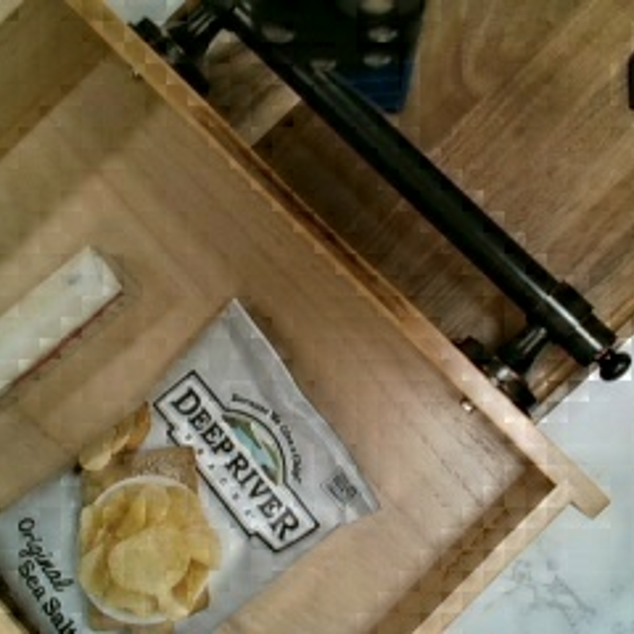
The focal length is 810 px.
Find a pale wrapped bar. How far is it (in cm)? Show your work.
Pixel: (25, 339)
Endpoints: (0, 315), (39, 361)
Size in the image = sqrt((39 - 0)^2 + (361 - 315)^2) = 60 px
Physical size ≈ 3.1 cm
Distance = focal length * physical size / size in the image = 810 * 3.1 / 60 = 41.9 cm
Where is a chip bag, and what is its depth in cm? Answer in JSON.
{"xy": [207, 503], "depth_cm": 39.7}
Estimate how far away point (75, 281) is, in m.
0.417
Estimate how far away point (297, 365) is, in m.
0.439
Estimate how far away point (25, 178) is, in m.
0.462
